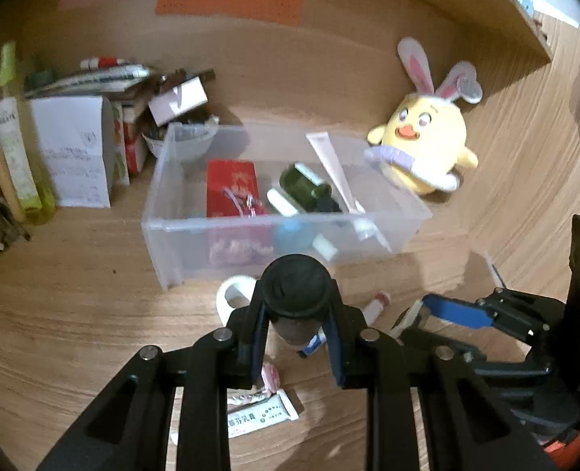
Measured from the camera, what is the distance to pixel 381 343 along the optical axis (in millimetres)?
73

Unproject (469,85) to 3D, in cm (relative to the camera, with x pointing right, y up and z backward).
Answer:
(31.5, 26.1, -29.1)

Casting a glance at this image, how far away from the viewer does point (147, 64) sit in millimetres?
252

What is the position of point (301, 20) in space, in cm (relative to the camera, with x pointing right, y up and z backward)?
(1.4, 31.6, -26.3)

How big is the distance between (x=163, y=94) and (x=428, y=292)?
398mm

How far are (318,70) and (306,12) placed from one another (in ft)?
0.335

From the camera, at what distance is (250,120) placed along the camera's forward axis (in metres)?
0.372

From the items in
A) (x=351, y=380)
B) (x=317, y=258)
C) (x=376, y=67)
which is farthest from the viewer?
(x=376, y=67)

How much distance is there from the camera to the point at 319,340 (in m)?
0.185

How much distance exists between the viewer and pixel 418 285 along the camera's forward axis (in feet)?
0.846

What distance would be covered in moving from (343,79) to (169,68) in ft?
0.920

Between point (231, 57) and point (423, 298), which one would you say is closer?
point (423, 298)

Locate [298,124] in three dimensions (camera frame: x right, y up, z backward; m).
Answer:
(0.014, 0.191, -0.400)

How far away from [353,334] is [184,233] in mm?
122

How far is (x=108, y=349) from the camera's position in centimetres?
14.0

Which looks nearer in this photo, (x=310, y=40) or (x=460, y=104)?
(x=310, y=40)

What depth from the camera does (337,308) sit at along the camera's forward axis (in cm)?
9.2

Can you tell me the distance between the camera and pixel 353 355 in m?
0.073

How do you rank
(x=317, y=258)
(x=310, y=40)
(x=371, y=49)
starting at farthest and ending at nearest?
1. (x=371, y=49)
2. (x=310, y=40)
3. (x=317, y=258)

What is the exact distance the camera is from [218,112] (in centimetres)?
34.7

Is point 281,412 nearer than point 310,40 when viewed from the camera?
Yes

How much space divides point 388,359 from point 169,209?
0.202 m

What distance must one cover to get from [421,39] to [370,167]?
0.297 m
